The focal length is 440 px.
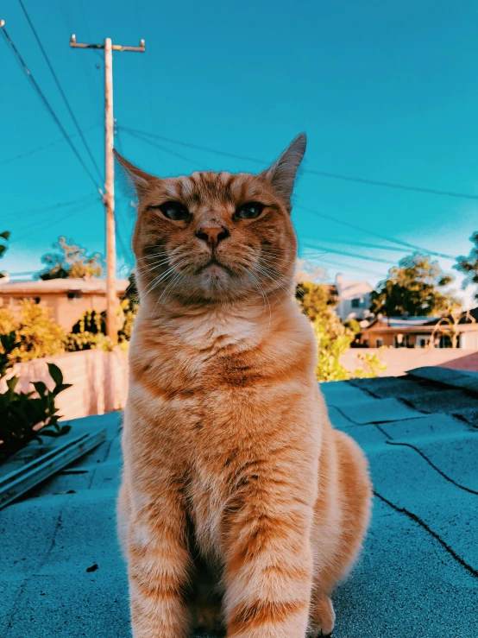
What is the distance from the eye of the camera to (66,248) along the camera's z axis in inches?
1288

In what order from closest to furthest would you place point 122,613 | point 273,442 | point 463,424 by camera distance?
point 273,442
point 122,613
point 463,424

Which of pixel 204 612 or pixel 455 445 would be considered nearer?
pixel 204 612

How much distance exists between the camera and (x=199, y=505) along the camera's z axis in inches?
48.1

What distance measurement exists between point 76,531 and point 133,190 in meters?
1.57

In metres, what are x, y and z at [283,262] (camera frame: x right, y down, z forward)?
(0.15, -0.19, 1.48)

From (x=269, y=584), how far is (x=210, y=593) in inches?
13.3

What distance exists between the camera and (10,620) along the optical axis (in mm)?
1411

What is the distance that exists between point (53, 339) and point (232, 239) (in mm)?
7974

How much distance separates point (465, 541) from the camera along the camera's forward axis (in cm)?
170

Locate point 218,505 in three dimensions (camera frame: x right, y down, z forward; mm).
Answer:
(-56, 512, 1208)

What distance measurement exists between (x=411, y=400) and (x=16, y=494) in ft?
9.78

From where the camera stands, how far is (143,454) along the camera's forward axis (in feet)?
4.09

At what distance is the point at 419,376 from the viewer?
4.25 meters

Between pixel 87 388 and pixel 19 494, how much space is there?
4.62m

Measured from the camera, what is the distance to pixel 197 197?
1.49m

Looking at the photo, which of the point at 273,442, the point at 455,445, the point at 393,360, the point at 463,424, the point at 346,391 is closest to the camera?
the point at 273,442

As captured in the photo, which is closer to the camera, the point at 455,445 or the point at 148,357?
the point at 148,357

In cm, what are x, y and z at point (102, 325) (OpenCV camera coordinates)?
(-353, 16, 1136)

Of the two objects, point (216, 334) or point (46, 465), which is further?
point (46, 465)

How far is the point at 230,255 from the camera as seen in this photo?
132 cm

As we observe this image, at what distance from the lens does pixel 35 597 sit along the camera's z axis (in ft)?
5.00

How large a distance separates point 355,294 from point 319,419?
41.7 meters
